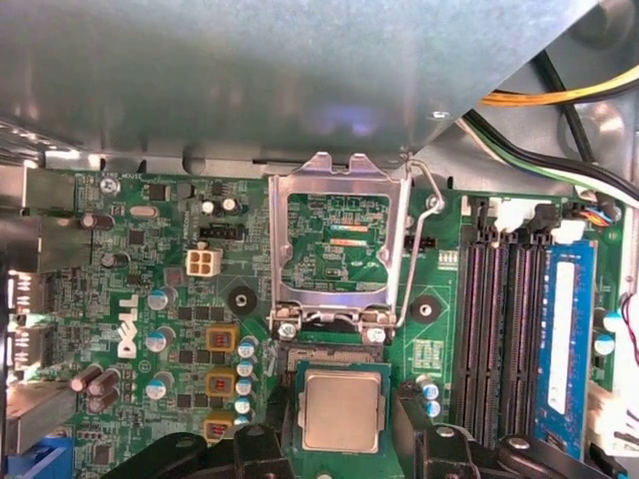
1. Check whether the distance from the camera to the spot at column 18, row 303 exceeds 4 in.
yes
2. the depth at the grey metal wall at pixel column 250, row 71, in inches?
2.9 in
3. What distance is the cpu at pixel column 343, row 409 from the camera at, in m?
0.152 m
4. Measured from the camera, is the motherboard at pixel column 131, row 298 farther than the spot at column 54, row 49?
yes
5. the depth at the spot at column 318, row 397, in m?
0.152 m
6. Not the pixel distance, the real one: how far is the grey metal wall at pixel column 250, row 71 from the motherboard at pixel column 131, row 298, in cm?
12.2 cm
